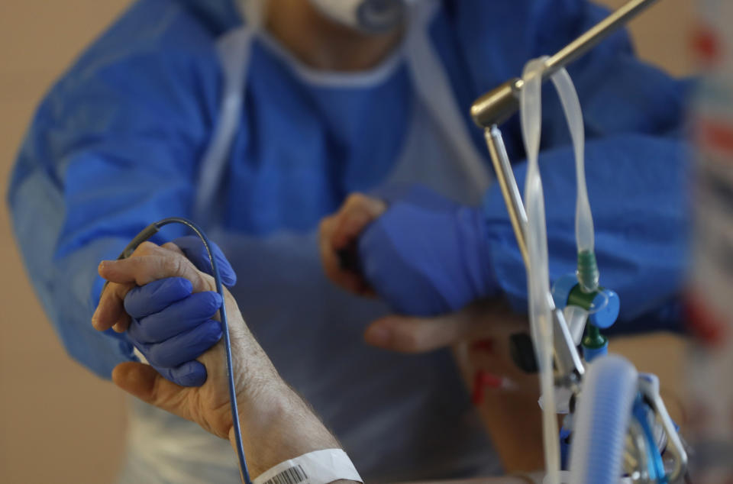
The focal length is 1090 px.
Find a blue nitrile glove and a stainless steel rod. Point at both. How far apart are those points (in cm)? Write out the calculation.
Blue nitrile glove: at (178, 317), depth ≈ 75.9 cm
Stainless steel rod: at (519, 227), depth ≈ 79.5 cm
Offset across the image ≈ 25.2 cm
Depth offset = 79.5 - 75.9 = 3.6 cm
Straight-line distance = √(offset across the image² + depth offset²) = √(25.2² + 3.6²) = 25.5 cm
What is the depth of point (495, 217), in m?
1.052
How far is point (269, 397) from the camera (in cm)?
76.6
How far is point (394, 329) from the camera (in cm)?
110.9
